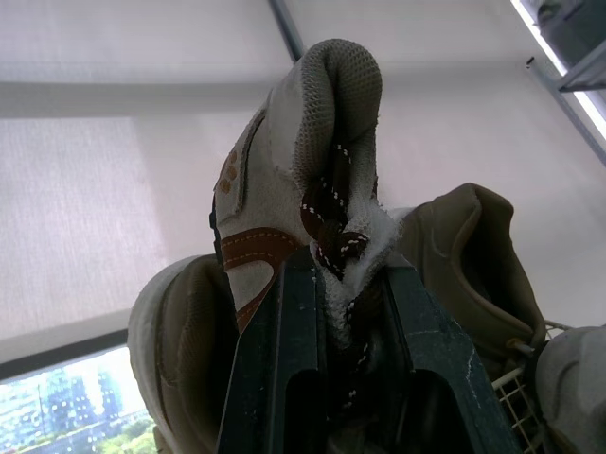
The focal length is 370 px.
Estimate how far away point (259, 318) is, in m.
0.07
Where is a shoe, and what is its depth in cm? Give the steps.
Position in the image: (455, 240)
Edge pixels: (434, 200), (539, 343)
Size in the image = sqrt((539 - 434)^2 + (343 - 200)^2) = 177 px
Real size ≈ 9.3 cm
Distance = focal length * real size / size in the image = 370 * 9.3 / 177 = 19.4 cm
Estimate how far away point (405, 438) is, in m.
0.07
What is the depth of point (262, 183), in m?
0.11
